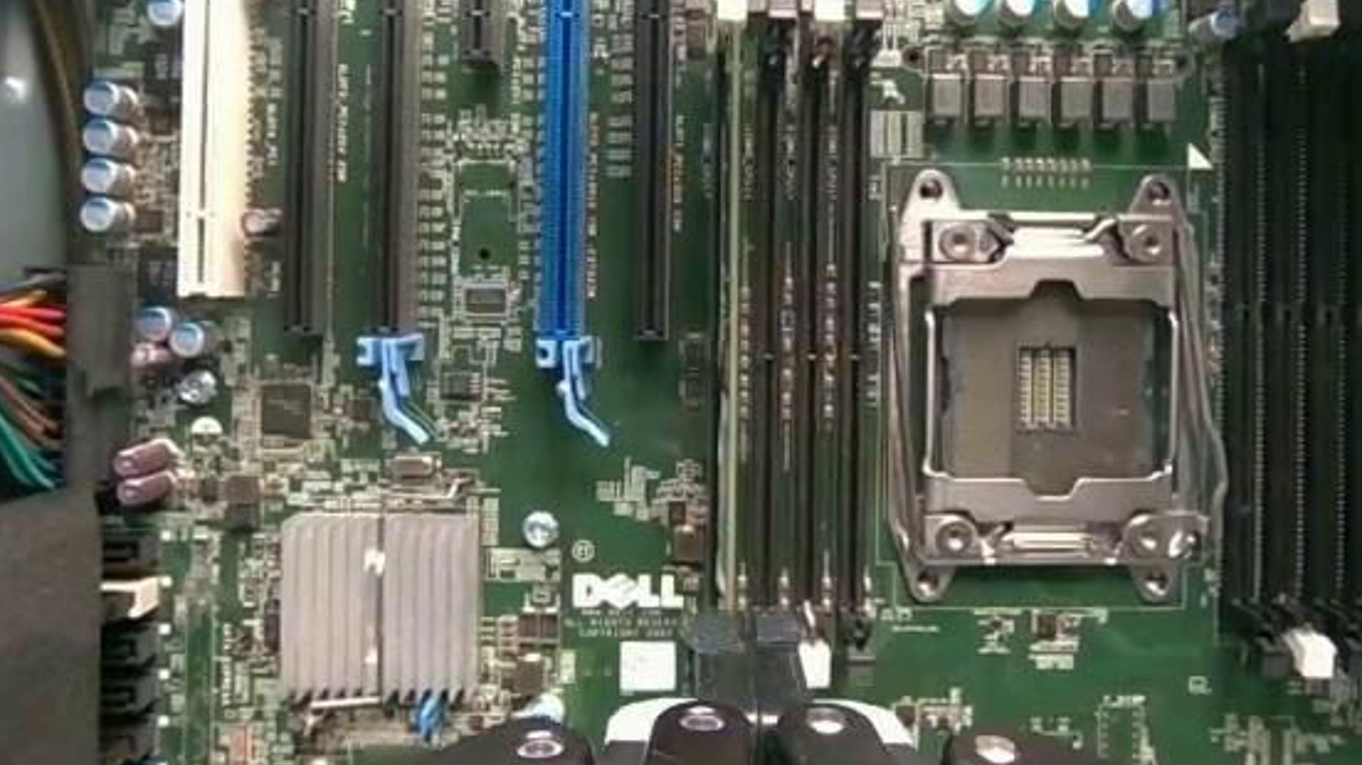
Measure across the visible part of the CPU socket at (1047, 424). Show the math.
Actual size ≈ 8.4 cm
Edges: (1047, 213), (1047, 566)
Size in pixels = 566 - 213 = 353 px
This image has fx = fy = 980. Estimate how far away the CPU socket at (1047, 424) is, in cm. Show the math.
Distance = focal length × actual size / size in pixels = 980 × 8.4 / 353 = 23.3 cm
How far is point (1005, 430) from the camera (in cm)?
23.4
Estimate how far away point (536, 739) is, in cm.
8.9
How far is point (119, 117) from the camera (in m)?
0.23
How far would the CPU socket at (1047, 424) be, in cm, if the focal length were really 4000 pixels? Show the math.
Distance = focal length × actual size / size in pixels = 4000 × 8.4 / 353 = 95.2 cm
